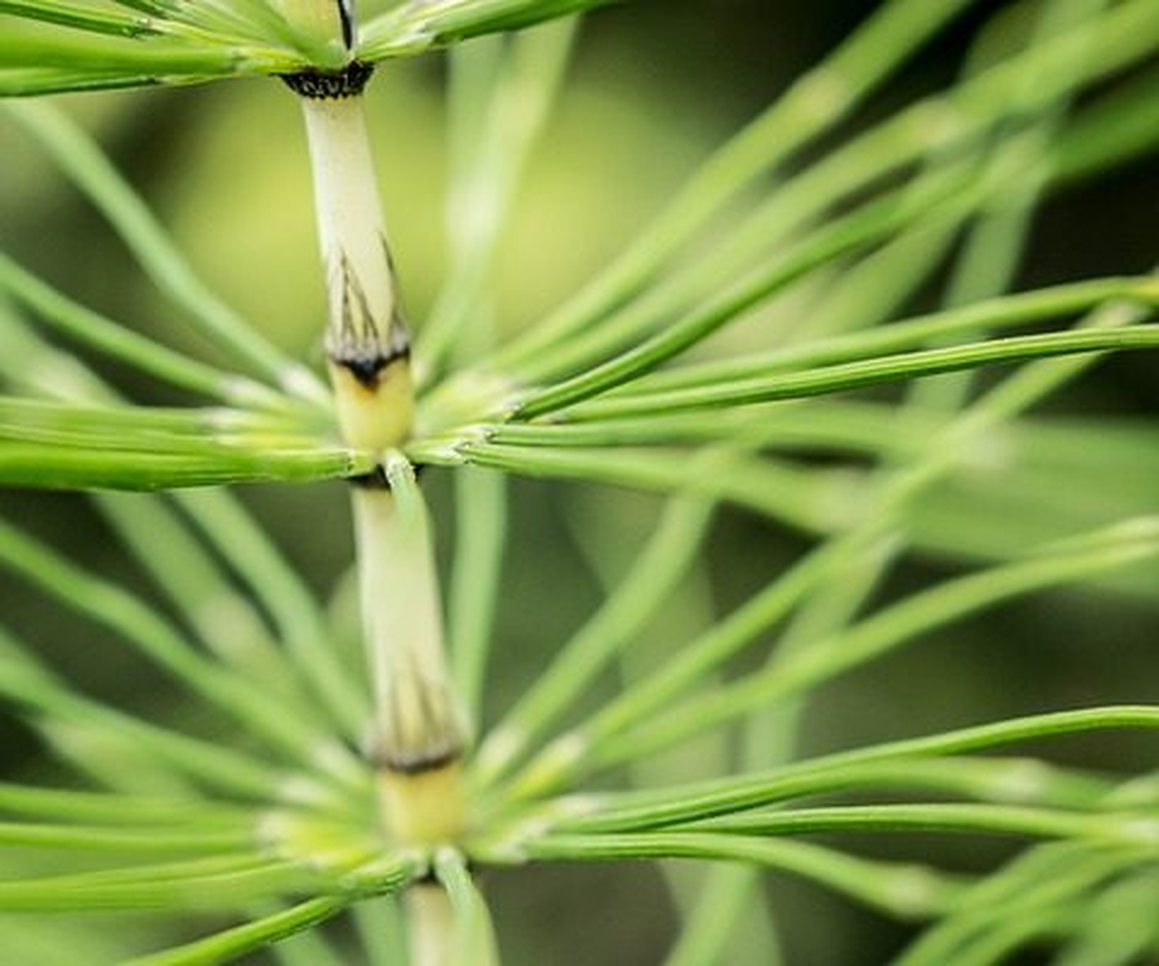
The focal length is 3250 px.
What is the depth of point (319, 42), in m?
0.30
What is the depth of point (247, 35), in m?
0.30
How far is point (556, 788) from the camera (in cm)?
36.0
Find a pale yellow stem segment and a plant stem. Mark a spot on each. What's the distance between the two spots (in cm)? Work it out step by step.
Pale yellow stem segment: pixel (406, 662), depth: about 34.1 cm
Plant stem: pixel (380, 428), depth: about 32.5 cm
Gap across the image: about 2.4 cm
Depth gap = 34.1 - 32.5 = 1.6 cm
Straight-line distance = sqrt(gap across the image^2 + depth gap^2) = sqrt(2.4^2 + 1.6^2) = 2.9 cm
